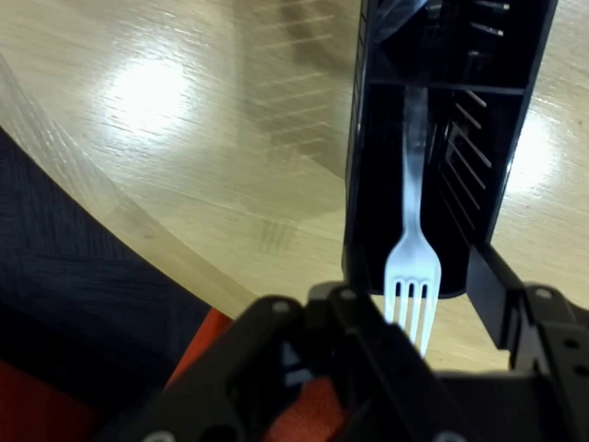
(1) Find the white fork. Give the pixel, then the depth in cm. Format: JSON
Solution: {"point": [412, 250], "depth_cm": 19}
